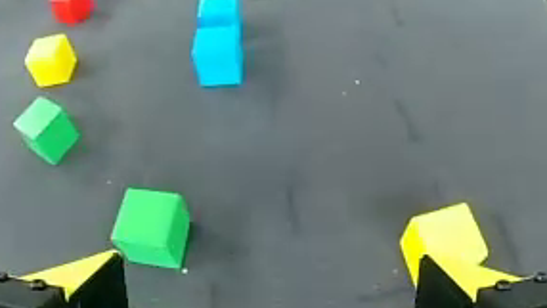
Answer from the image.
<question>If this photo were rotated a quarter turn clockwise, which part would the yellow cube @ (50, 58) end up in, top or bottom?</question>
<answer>top</answer>
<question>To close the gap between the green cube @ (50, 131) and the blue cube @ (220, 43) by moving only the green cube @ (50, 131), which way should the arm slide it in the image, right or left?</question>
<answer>right</answer>
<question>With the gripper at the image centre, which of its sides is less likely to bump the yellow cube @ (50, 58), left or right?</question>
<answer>right</answer>
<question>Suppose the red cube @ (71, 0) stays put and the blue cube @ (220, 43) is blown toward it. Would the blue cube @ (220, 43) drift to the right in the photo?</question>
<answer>no</answer>
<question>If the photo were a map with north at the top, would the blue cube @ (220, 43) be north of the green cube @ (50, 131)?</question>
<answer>yes</answer>
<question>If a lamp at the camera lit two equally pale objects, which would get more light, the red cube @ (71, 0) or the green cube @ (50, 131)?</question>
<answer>the green cube</answer>
